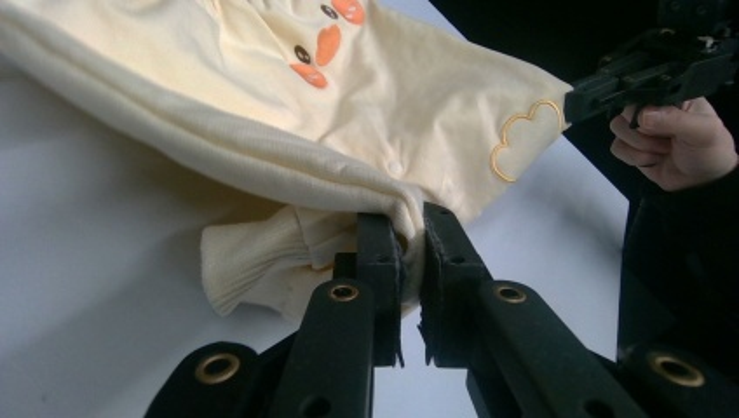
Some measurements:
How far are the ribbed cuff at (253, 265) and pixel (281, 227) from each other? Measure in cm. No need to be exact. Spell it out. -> Two centimetres
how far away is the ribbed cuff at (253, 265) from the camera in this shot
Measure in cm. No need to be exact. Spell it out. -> Fourteen centimetres
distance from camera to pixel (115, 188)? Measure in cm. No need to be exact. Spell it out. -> Eighteen centimetres
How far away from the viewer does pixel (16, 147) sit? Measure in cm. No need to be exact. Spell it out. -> Seventeen centimetres
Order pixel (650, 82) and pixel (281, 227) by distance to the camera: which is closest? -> Pixel (281, 227)
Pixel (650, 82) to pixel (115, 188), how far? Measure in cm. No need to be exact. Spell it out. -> Thirty-four centimetres
